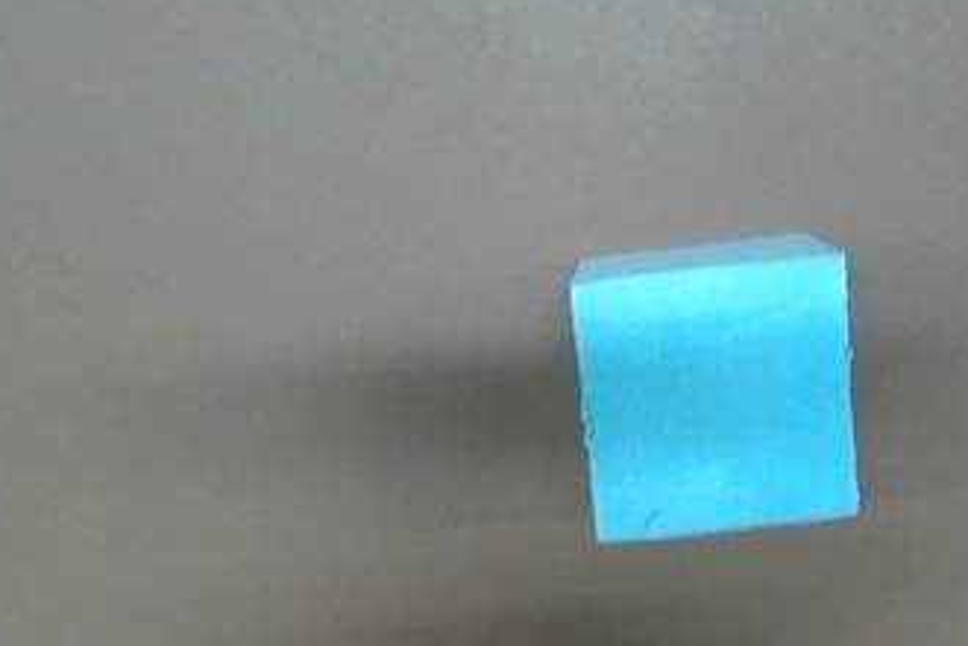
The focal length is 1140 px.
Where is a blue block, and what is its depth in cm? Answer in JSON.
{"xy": [711, 347], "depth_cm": 24.9}
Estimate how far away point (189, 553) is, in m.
0.322
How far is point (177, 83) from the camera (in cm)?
28.9
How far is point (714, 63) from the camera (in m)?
0.292
